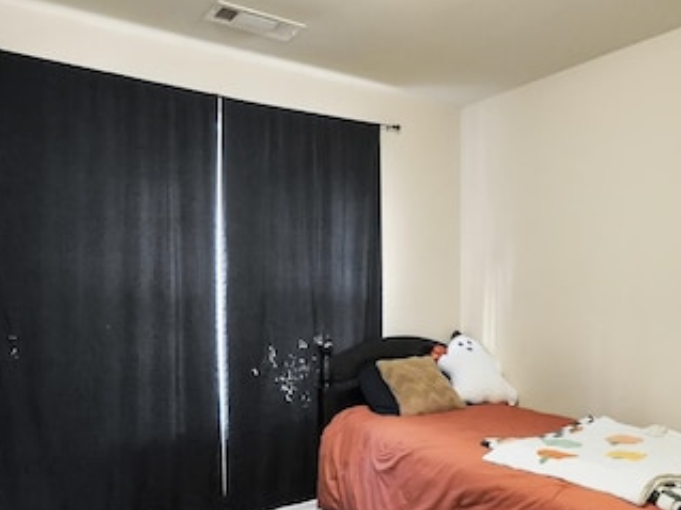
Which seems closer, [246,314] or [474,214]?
[246,314]

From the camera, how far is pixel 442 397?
128 inches

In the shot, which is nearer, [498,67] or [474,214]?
[498,67]

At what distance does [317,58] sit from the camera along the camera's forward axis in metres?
3.42

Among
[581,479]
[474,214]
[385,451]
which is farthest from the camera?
[474,214]

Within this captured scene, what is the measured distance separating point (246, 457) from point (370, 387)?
0.75m

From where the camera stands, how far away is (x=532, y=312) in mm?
3495

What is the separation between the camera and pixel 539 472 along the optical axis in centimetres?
213

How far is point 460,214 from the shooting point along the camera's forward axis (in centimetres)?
411

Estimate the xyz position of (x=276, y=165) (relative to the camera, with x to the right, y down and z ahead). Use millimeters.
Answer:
(-325, -475, 3402)

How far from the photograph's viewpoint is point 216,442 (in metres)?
3.16

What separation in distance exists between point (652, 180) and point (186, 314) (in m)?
2.41

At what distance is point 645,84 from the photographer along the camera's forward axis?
2.90 m

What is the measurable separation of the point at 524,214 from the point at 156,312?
7.06 ft

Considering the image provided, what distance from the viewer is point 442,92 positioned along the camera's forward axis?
3887 millimetres

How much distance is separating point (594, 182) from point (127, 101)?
239cm

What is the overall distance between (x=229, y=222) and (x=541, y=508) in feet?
6.81

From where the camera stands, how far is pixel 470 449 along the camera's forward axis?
2.53m

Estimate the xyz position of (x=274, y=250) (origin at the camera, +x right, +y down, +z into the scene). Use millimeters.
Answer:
(-338, -11, 3365)

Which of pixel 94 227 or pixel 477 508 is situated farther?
pixel 94 227

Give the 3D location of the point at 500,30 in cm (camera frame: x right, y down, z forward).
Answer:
(79, -107, 292)

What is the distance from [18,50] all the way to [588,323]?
3020 millimetres

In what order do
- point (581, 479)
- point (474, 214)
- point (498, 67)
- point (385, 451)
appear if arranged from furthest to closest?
point (474, 214) → point (498, 67) → point (385, 451) → point (581, 479)
